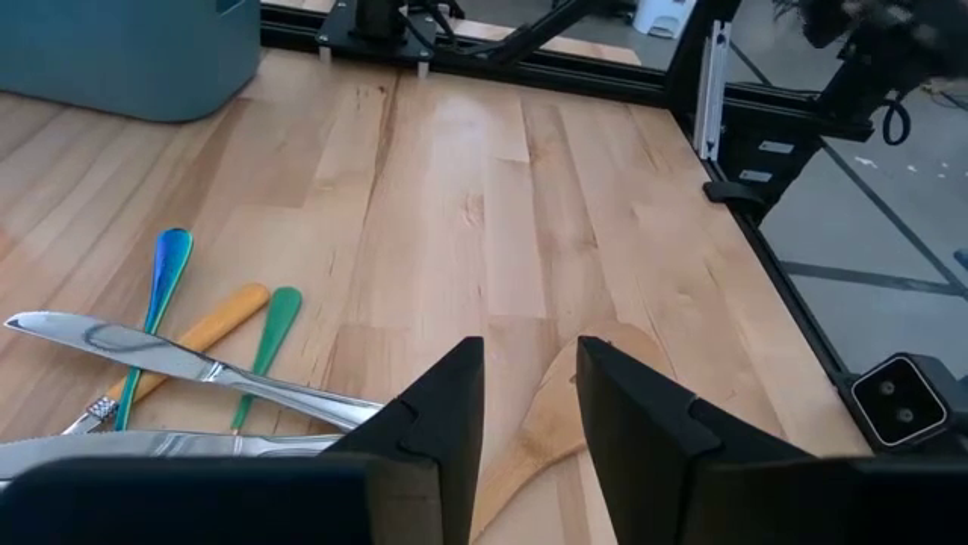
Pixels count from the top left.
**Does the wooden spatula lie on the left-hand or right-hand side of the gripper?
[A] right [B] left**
A

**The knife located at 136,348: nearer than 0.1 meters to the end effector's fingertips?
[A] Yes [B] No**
B

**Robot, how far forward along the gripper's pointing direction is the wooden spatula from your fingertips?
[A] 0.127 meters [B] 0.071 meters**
A

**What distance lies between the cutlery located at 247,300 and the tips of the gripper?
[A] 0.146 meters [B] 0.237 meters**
B

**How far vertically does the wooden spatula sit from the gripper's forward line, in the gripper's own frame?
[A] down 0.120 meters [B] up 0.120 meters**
A

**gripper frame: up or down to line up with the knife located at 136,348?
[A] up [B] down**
B

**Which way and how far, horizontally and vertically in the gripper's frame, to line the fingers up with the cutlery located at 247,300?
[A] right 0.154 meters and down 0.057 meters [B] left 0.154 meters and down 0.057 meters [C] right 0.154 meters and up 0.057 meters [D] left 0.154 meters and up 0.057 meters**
B

